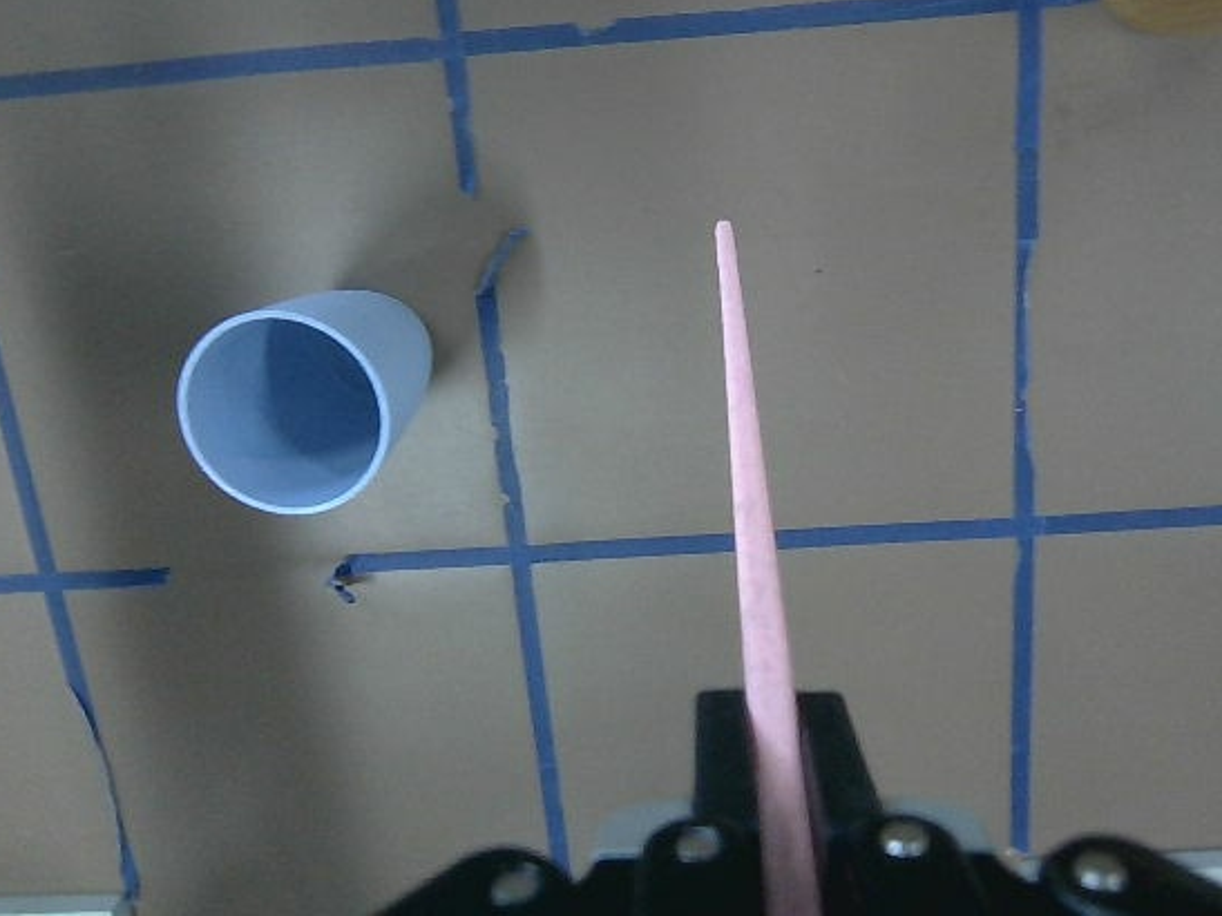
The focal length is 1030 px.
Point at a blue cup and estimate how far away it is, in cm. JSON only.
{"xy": [298, 392], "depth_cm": 45.8}
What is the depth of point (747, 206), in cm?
46.1
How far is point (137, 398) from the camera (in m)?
0.495
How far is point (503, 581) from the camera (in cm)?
51.4
